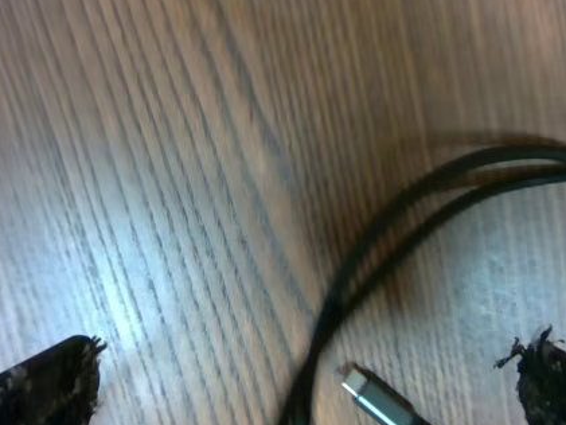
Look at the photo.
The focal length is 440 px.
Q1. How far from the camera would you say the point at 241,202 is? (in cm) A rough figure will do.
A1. 16 cm

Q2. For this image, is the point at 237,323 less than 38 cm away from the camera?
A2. Yes

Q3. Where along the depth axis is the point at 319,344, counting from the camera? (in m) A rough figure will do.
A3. 0.16 m

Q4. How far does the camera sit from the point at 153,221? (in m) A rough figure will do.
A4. 0.17 m

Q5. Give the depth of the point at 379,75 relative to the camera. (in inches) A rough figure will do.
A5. 6 in

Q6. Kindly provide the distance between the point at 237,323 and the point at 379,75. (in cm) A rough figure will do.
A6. 11 cm

